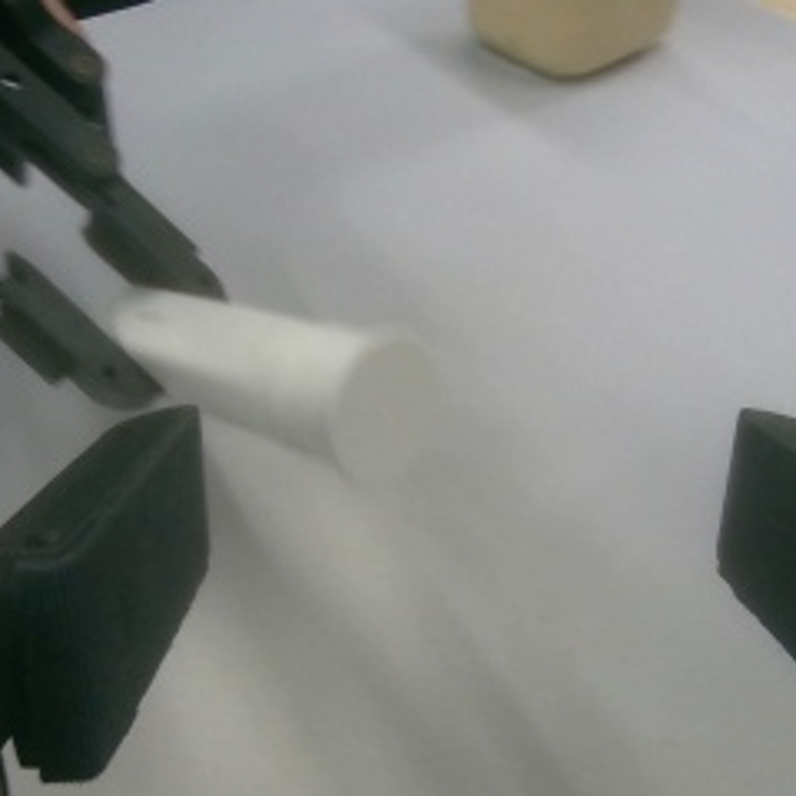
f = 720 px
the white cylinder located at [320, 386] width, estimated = 2.3 centimetres.
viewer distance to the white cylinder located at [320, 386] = 12.4 centimetres.
